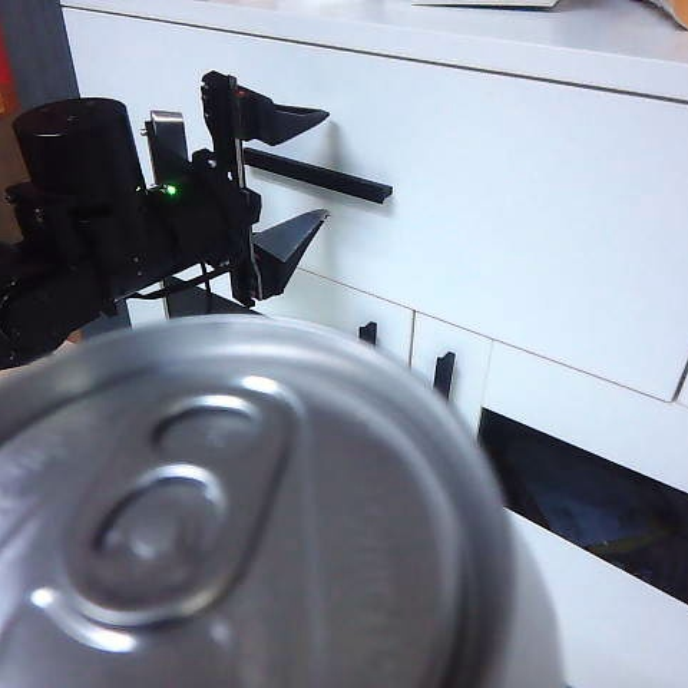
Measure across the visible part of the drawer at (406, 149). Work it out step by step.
Physical size ≈ 19.0 cm
Edge pixels: (382, 296), (421, 63)
Size in pixels = √((421 - 382)² + (296 - 63)²) = 236 px
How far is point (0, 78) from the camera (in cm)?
175.0
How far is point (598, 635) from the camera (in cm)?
43.3
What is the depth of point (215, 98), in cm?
40.9
